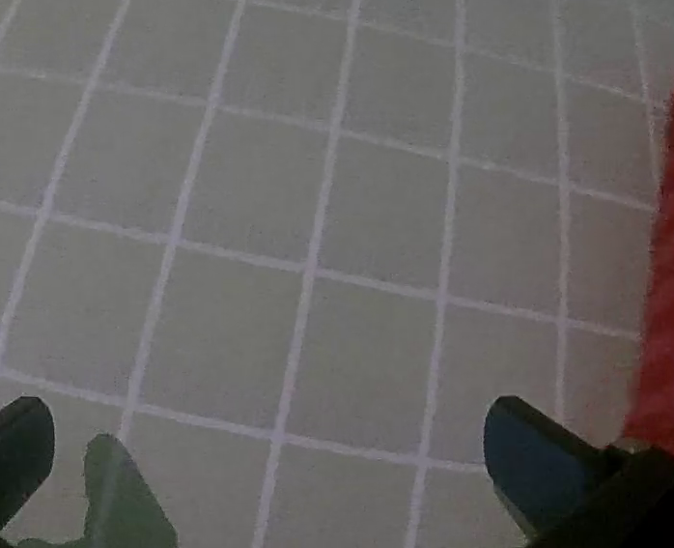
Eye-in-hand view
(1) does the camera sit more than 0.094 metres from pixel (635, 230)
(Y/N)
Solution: Y.
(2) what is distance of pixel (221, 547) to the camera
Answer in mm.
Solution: Approximately 169 millimetres.
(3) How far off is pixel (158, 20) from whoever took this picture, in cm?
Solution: Approximately 22.5 centimetres.
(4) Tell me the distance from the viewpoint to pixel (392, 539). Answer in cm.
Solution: Approximately 17.7 centimetres.
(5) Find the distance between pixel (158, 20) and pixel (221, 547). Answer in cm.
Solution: Approximately 16.5 centimetres.
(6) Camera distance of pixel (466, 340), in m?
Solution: Approximately 0.201 metres.
